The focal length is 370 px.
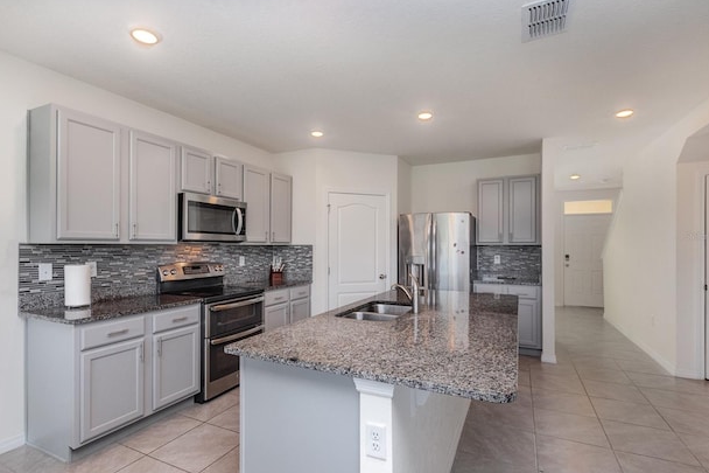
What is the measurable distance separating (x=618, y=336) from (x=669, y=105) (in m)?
3.41

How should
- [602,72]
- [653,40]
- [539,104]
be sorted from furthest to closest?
[539,104], [602,72], [653,40]

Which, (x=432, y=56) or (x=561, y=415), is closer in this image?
(x=432, y=56)

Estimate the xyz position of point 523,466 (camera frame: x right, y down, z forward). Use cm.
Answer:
(100, 136, 217)

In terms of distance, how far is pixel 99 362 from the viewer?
225 centimetres

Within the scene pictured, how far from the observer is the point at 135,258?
9.98 ft

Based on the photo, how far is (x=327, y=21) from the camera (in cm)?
193

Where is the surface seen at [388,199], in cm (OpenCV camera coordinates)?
(44, -48, 471)

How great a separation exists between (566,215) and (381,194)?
4883 mm

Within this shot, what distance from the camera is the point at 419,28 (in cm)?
199

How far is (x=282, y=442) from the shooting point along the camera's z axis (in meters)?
1.54

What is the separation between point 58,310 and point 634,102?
4.54m

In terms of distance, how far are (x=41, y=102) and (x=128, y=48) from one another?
0.83 meters

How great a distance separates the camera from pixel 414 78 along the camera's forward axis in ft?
8.51

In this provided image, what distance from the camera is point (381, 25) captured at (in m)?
1.96

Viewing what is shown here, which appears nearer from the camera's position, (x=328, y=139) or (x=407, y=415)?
(x=407, y=415)

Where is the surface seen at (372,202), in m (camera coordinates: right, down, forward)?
(0.23, -0.43, 4.67)

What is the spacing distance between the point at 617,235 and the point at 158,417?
629 centimetres

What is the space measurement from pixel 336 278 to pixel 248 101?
229 cm

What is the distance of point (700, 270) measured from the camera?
3557mm

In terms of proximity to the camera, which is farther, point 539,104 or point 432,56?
point 539,104

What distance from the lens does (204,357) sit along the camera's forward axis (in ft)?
9.74

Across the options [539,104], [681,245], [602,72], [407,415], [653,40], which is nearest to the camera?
[407,415]
